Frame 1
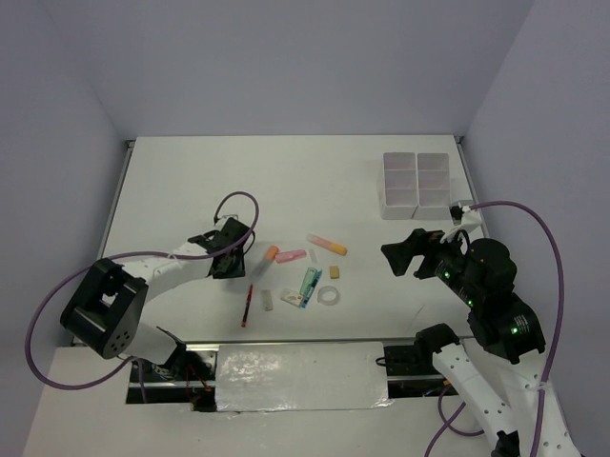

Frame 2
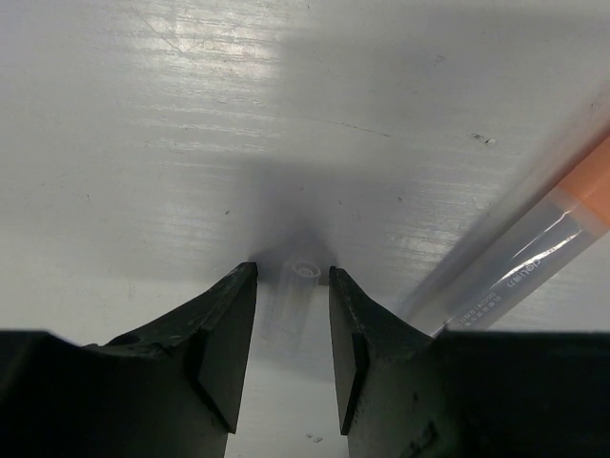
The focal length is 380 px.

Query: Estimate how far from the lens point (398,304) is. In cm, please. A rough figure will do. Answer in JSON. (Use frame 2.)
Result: {"result_cm": 15}
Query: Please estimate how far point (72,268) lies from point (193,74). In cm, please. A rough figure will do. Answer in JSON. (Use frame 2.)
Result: {"result_cm": 9}
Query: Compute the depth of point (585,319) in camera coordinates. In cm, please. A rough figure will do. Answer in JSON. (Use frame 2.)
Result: {"result_cm": 15}
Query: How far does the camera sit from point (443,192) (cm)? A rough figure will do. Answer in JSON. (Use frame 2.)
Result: {"result_cm": 14}
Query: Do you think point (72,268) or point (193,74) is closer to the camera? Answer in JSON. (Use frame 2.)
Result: {"result": "point (193,74)"}
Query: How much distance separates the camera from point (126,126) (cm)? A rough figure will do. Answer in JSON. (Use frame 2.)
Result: {"result_cm": 13}
